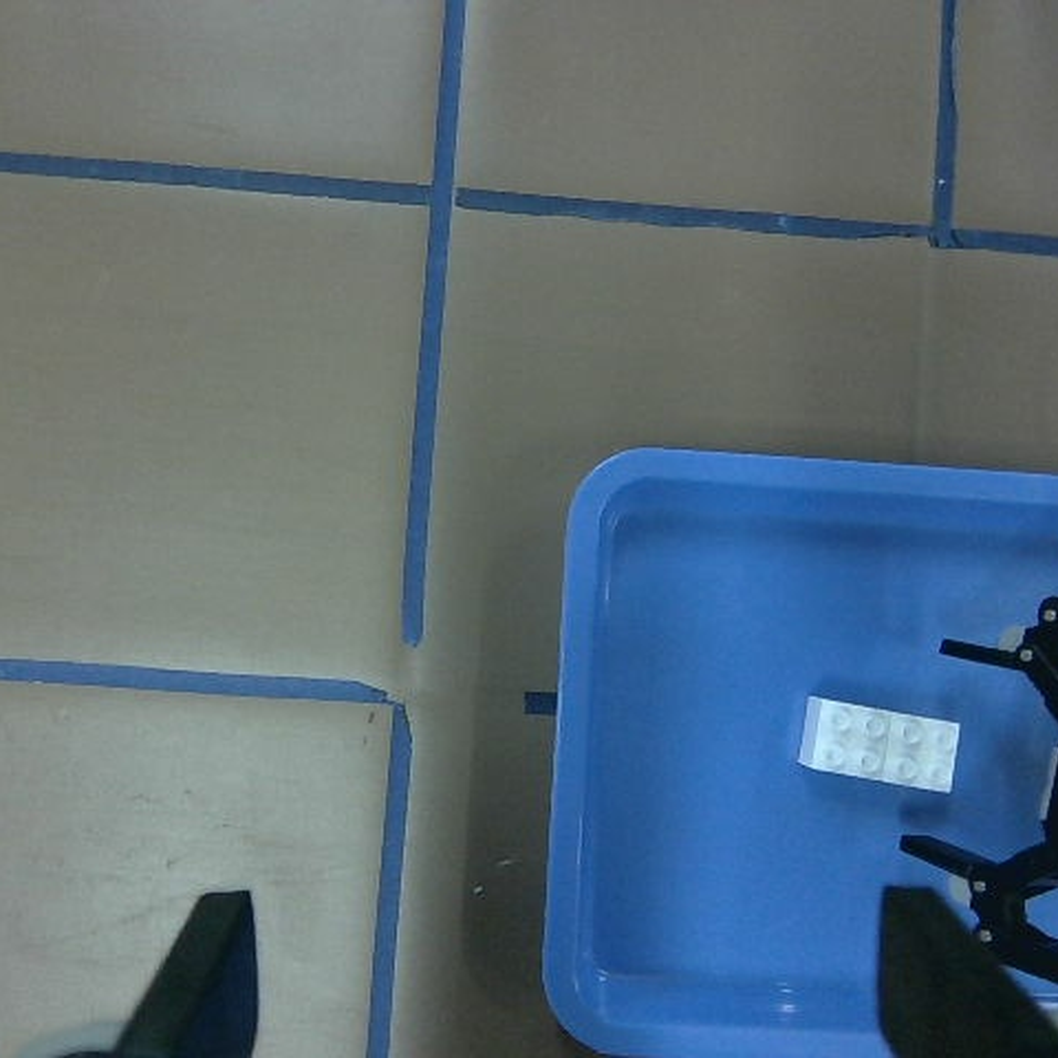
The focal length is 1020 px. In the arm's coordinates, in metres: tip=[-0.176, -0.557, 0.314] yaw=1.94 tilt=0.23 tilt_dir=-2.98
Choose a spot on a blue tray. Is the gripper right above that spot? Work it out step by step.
Blue tray: pixel (743, 585)
Spot straight below the gripper: (496, 730)
Gap right in the picture ≈ 0.120 m
Gap up in the picture ≈ 0.065 m
Picture right, in the arm's axes = (cos(yaw), sin(yaw)) = (cos(1.94), sin(1.94)) = (-0.361, 0.933)
Picture up, in the arm's axes = (-sin(yaw), cos(yaw)) = (-0.933, -0.361)
Move = gap right · picture right + gap up · picture up = 0.120 · (-0.361, 0.933) + 0.065 · (-0.933, -0.361) = (-0.104, 0.088) m
New position = tip + move = (-0.176, -0.557) + (-0.104, 0.088) = (-0.280, -0.469) m
Length of the move = √((-0.104)² + 0.088²) = 0.136 m
Lined up (within 0.02 m)? 0.136 ≥ 0.02, so no
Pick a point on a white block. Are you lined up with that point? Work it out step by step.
White block: pixel (851, 739)
Spot straight below the gripper: (496, 730)
Gap right in the picture ≈ 0.161 m
Gap up in the picture ≈ -0.007 m
Picture right, in the arm's axes = (cos(yaw), sin(yaw)) = (cos(1.94), sin(1.94)) = (-0.361, 0.933)
Picture up, in the arm's axes = (-sin(yaw), cos(yaw)) = (-0.933, -0.361)
Move = gap right · picture right + gap up · picture up = 0.161 · (-0.361, 0.933) + (-0.007) · (-0.933, -0.361) = (-0.052, 0.153) m
New position = tip + move = (-0.176, -0.557) + (-0.052, 0.153) = (-0.228, -0.404) m
Length of the move = √((-0.052)² + 0.153²) = 0.162 m
Lined up (within 0.02 m)? 0.162 ≥ 0.02, so no
